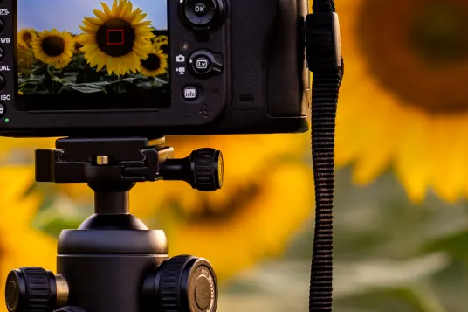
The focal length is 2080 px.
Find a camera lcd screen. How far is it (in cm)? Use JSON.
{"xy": [92, 51], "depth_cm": 94.6}
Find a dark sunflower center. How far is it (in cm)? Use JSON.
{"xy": [442, 31], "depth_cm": 128.2}
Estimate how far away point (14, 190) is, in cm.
116.1
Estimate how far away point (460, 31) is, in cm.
128.2
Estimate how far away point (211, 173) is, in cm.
95.3
